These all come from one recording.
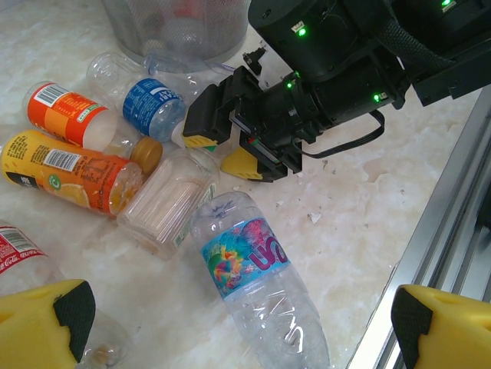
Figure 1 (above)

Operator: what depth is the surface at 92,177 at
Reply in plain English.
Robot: It's roughly 11.3 inches from the lens.
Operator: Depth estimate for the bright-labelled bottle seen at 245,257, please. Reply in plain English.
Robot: The depth is 9.8 inches.
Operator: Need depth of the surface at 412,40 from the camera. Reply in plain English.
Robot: Depth: 6.8 inches.
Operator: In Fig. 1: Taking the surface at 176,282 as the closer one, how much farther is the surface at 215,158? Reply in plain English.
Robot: 2.3 inches.
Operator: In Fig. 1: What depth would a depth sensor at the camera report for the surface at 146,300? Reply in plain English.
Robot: Close to 11.5 inches.
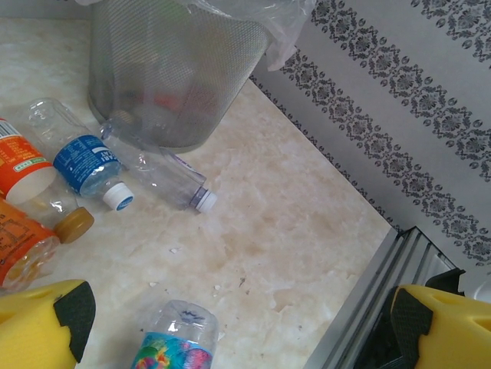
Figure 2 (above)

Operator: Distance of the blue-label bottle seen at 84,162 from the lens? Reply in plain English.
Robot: Close to 13.3 inches.
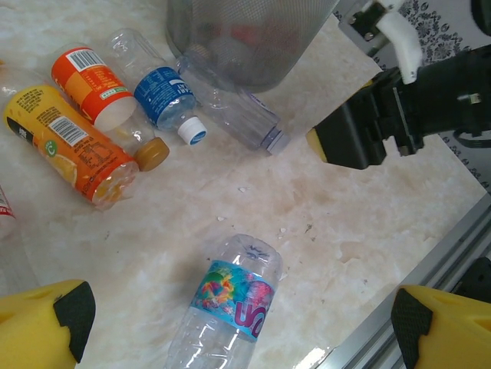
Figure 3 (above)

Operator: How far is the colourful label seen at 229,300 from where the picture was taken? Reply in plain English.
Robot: Around 10.1 inches.
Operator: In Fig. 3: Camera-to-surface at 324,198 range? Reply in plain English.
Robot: Close to 16.8 inches.
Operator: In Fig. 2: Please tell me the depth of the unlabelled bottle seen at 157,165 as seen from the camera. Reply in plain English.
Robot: Estimated at 16.8 inches.
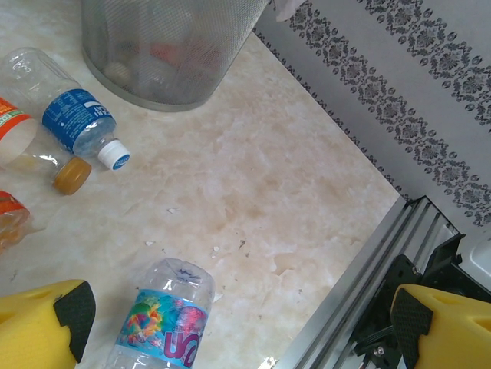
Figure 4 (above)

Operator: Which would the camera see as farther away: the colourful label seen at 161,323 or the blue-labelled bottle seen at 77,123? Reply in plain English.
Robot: It's the blue-labelled bottle.
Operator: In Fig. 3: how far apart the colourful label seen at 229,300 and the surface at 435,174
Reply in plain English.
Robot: ~18.2 inches
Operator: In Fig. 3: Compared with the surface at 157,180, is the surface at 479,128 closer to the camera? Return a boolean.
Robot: True
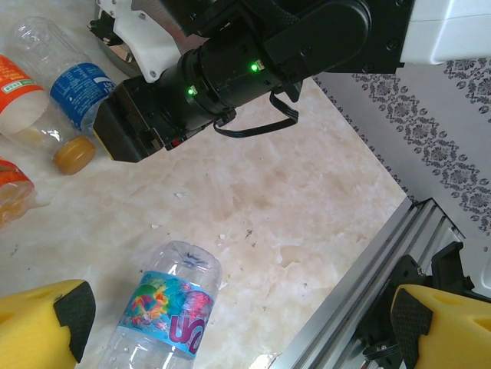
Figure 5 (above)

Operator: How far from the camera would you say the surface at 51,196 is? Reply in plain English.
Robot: 11.7 inches or so.
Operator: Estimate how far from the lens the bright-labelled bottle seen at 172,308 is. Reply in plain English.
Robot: Roughly 9.2 inches from the viewpoint.
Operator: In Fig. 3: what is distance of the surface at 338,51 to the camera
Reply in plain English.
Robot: It's 23.8 inches away.
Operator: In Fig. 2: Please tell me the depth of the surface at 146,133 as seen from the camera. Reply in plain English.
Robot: Around 17.2 inches.
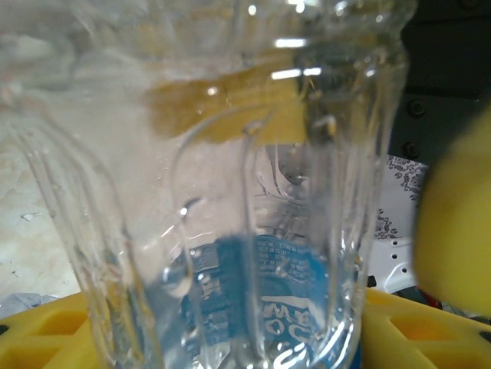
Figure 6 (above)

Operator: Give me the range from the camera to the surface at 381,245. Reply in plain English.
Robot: The depth is 14.9 inches.
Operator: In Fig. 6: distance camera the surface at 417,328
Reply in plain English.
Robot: The surface at 417,328 sits about 2.8 inches away.
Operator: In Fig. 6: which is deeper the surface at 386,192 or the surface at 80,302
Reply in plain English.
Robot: The surface at 386,192, it's more distant.
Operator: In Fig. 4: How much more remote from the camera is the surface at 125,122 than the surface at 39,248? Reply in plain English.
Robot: About 4.7 inches further away.
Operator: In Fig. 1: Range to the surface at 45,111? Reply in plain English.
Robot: Somewhere near 12.9 inches.
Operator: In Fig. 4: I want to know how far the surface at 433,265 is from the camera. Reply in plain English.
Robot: It's about 14.7 inches away.
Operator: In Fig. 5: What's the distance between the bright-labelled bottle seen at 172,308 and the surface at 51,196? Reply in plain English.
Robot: About 6.8 inches.
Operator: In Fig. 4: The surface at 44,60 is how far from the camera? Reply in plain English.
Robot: I'd say 13.5 inches.
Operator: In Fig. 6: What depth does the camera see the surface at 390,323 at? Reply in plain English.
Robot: I'd say 2.6 inches.
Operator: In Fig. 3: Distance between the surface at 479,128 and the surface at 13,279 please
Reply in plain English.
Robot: Approximately 15.9 inches.
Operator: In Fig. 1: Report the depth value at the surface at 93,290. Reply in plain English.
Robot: The surface at 93,290 sits about 11.6 inches away.
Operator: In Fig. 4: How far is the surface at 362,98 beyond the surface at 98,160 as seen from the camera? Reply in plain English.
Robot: The surface at 362,98 is 12.1 inches farther back.
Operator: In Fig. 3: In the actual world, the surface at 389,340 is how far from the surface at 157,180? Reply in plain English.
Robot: The distance is about 13.6 inches.
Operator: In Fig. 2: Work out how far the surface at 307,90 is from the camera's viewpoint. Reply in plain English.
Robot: Estimated at 29.3 inches.
